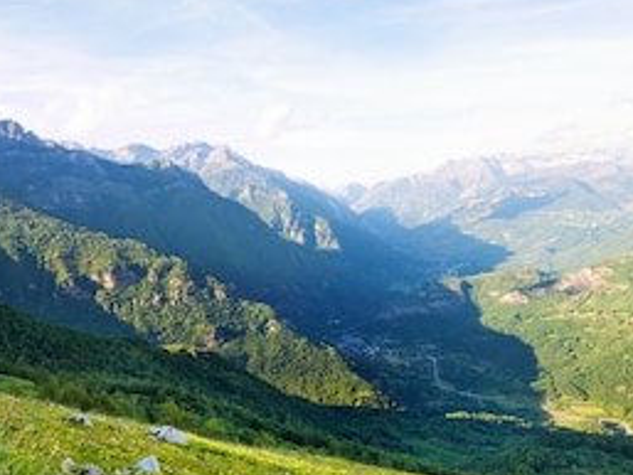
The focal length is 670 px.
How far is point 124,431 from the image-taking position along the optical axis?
79.5ft

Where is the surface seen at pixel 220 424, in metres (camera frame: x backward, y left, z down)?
(-63.80, 9.66, 18.64)

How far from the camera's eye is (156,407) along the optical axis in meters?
63.5

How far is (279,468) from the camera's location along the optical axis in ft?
86.0

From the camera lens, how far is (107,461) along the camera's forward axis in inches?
607

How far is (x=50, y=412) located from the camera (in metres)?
24.4

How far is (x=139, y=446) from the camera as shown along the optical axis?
2045 cm

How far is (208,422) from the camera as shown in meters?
62.5

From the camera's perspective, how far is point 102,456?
16.0 metres

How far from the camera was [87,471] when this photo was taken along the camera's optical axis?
39.6ft
